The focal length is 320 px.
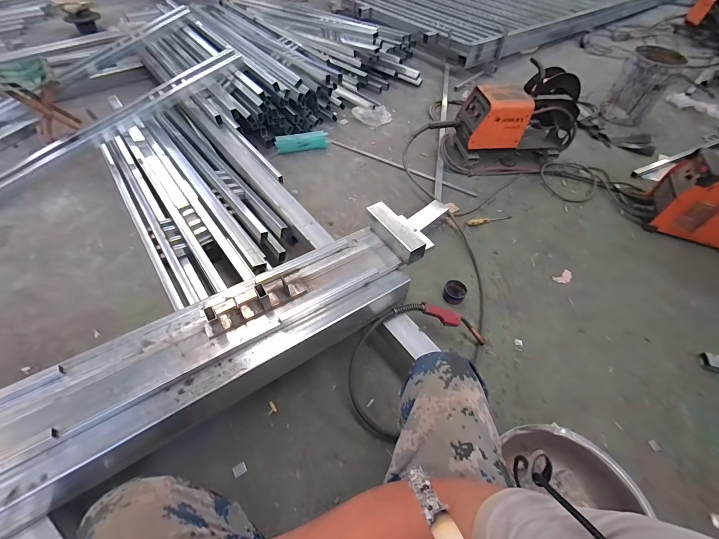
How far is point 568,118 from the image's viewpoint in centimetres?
147.9

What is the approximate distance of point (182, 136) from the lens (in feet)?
4.875

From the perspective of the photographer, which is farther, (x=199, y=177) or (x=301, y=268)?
(x=199, y=177)

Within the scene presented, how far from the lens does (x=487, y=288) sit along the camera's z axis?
1175 mm

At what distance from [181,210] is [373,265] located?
29.81 inches

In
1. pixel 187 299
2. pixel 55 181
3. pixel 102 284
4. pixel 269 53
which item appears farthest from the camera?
pixel 269 53

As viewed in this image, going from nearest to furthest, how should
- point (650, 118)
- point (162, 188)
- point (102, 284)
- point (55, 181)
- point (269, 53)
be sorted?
point (102, 284) → point (162, 188) → point (55, 181) → point (269, 53) → point (650, 118)

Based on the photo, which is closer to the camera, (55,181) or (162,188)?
(162,188)

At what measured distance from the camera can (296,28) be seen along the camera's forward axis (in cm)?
204.5

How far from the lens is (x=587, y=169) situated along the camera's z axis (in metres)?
1.631

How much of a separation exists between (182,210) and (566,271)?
146.5 centimetres

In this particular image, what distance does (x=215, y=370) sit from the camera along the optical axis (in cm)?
69.3

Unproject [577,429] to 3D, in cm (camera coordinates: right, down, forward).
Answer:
(61.9, 45.3, 90.7)

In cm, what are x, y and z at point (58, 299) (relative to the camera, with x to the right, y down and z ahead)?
(-102.1, 10.3, 108.5)

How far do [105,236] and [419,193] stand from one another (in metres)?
1.295

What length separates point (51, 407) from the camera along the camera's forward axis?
1.981 feet

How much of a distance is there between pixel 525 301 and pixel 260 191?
108.1 cm

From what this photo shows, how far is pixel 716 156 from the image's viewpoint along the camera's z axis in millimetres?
1185

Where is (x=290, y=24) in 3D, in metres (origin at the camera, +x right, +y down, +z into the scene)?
(-0.464, -1.653, 2.155)

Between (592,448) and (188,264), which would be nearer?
(592,448)

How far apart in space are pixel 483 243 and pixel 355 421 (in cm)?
84.9

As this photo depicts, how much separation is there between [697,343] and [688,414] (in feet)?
0.985

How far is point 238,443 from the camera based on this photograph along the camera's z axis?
0.844m
